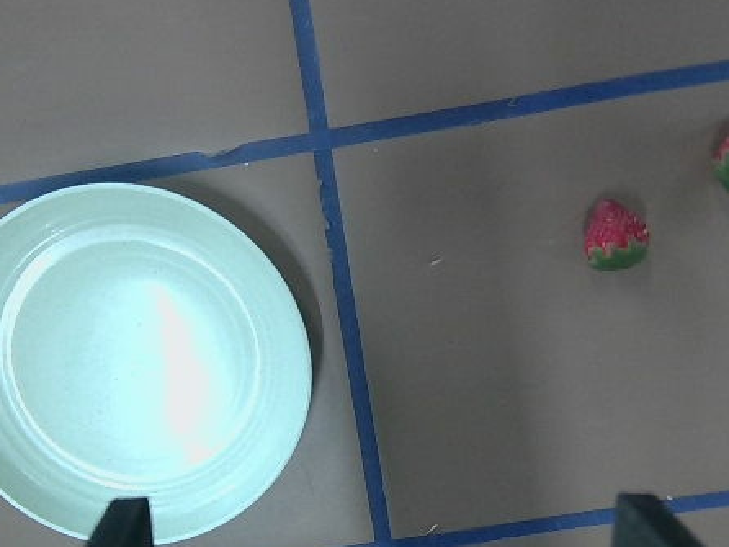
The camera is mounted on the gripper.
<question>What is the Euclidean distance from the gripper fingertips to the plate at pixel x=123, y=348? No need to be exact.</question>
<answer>29 cm.</answer>
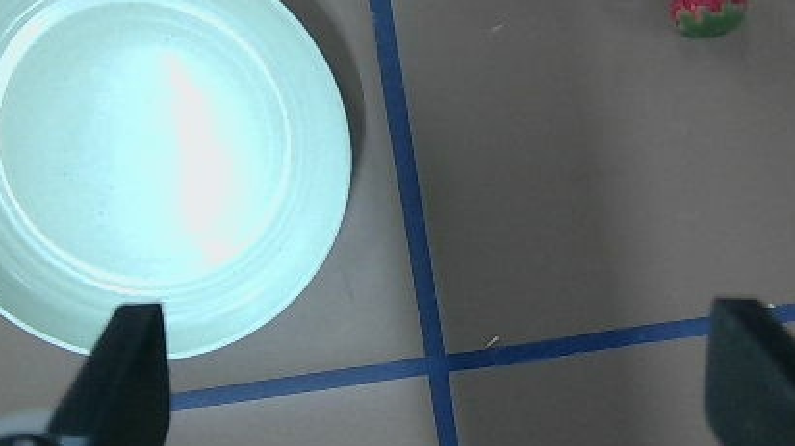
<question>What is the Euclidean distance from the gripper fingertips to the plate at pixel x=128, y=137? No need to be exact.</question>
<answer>29 cm.</answer>
